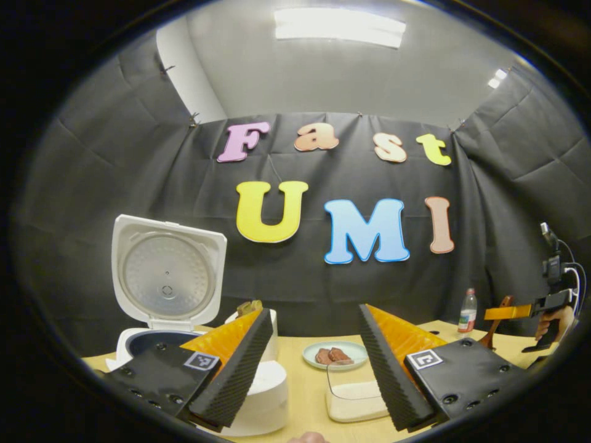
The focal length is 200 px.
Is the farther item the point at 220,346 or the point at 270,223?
the point at 270,223

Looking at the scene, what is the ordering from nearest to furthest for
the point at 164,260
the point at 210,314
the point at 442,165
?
the point at 164,260
the point at 210,314
the point at 442,165

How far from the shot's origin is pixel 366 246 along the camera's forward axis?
31.62 inches

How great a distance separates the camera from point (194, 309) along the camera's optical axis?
359mm

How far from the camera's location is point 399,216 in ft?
2.686

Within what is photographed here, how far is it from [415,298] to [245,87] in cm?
277.7

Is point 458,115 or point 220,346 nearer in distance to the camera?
point 220,346

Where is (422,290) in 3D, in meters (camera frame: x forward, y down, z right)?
(0.720, 0.359, 0.576)

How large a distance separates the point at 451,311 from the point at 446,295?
101mm

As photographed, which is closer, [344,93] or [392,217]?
[392,217]

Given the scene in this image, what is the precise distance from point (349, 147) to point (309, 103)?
5.357 ft

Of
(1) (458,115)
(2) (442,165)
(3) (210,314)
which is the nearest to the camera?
(3) (210,314)

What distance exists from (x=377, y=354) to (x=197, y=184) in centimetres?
109.3

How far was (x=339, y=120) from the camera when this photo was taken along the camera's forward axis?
1047 mm

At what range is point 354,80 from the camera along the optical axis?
159.4 cm

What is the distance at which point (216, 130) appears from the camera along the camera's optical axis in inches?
43.49

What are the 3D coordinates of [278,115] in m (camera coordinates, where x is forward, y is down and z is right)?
(1.130, -0.791, -0.128)

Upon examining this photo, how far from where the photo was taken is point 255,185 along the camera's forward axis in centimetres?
92.3

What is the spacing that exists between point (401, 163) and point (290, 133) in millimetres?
648

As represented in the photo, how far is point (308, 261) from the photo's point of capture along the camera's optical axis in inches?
31.93

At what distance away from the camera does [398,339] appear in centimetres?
8.2

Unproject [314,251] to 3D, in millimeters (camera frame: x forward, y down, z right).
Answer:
(820, 146, 81)

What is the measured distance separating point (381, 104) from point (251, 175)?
2037 millimetres
